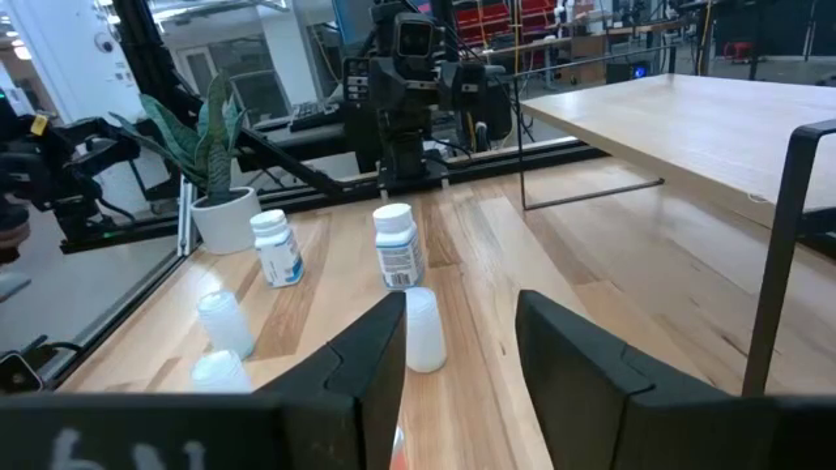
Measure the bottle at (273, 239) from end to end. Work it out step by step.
Real span ≈ 8.9 cm
Endpoints: (265, 211), (288, 284)
Span in the image = √((288 − 265)² + (284 − 211)²) = 77 px
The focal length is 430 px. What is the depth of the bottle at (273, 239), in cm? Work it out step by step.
Distance from the camera = focal length × real span / span in the image = 430 × 8.9 / 77 = 49.7 cm
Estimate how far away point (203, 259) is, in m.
0.638
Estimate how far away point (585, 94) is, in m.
0.494
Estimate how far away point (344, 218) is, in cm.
68.8
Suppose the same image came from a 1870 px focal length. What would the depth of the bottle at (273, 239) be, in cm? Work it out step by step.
Distance from the camera = focal length × real span / span in the image = 1870 × 8.9 / 77 = 216.1 cm
